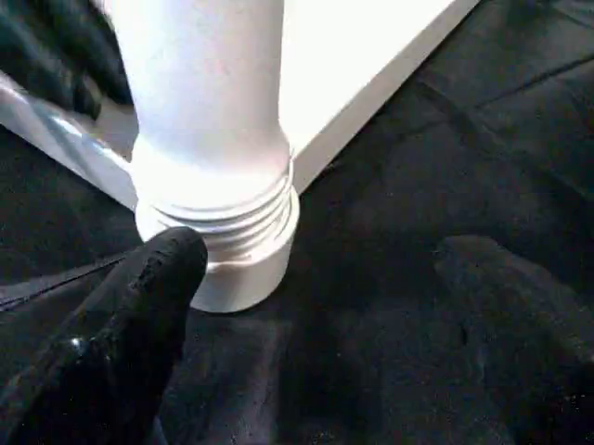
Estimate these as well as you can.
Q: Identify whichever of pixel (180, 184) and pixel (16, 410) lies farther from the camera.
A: pixel (180, 184)
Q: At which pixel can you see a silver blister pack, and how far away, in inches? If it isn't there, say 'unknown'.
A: unknown
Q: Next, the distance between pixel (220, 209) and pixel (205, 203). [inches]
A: 0.2 inches
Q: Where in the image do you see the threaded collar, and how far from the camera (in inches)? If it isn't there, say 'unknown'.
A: (227, 227), 4.3 inches
